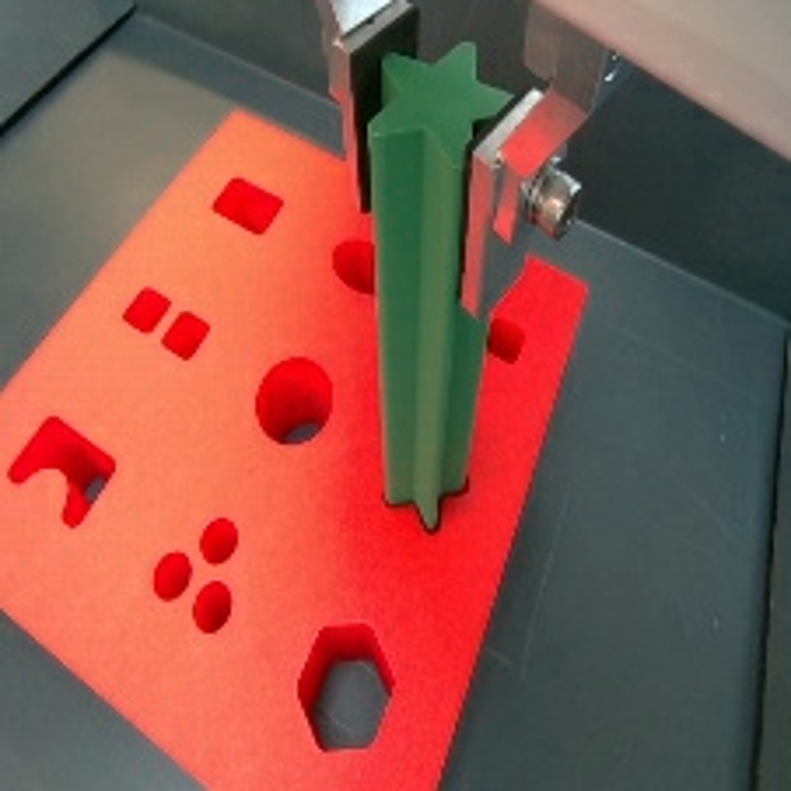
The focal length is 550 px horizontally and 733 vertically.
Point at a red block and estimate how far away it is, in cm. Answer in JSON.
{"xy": [176, 495], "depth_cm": 23.2}
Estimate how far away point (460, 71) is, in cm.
13.8
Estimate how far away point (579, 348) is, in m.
0.334
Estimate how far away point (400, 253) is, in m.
0.147
